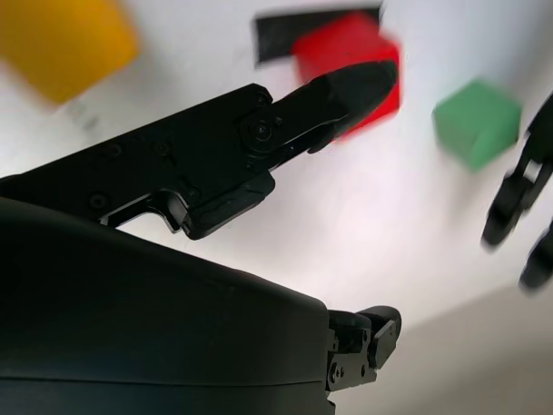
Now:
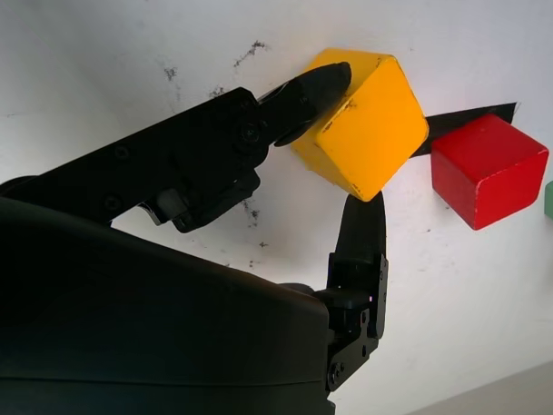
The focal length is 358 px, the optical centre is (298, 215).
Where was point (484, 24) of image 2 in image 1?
out of view
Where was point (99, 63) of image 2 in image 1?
out of view
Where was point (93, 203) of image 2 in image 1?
on the gripper
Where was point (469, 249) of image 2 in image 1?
[363, 176]
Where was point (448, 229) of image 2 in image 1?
[334, 152]
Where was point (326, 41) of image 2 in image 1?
out of view
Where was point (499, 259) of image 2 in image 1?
[398, 189]
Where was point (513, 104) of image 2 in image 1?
[378, 5]
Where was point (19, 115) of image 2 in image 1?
out of view
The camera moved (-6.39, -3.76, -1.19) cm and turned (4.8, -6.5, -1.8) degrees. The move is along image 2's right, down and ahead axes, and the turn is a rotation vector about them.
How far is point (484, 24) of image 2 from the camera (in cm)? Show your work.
Same point in image 1: out of view, so can't triangulate
Depth by eye ≈ 19.3 cm
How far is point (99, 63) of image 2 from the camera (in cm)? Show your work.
Same point in image 1: out of view, so can't triangulate
Depth by eye ≈ 15.6 cm
